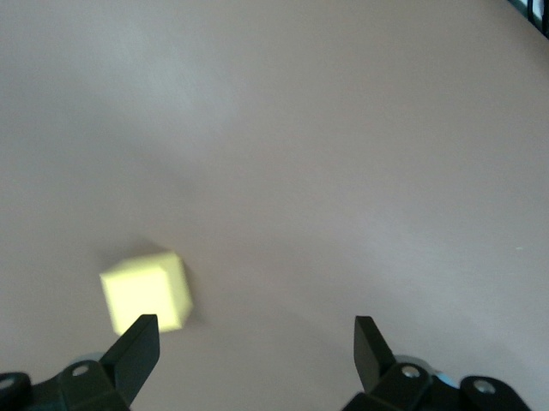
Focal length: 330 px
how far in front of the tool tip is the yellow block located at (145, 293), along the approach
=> 160 millimeters
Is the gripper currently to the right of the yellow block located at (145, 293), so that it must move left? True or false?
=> True
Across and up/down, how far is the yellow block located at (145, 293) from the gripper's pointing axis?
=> Left: 120 millimeters / down: 35 millimeters
